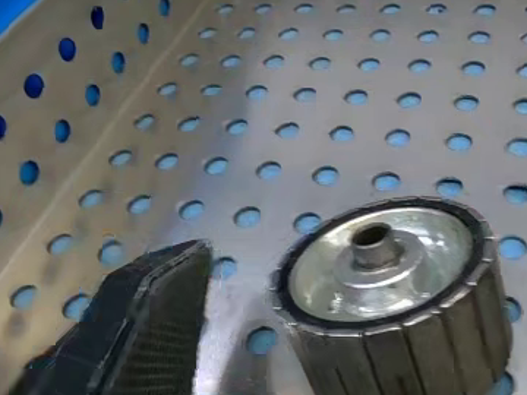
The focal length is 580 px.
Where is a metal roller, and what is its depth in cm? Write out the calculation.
Position in the image: (390, 300)
Opposite edges: (296, 349), (499, 281)
Size in pixels = √((499 − 296)² + (349 − 281)²) = 214 px
Actual size ≈ 3.2 cm
Depth = focal length × actual size / size in pixels = 580 × 3.2 / 214 = 8.7 cm
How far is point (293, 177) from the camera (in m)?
0.14
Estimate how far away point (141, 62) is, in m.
0.17
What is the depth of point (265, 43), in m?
0.18
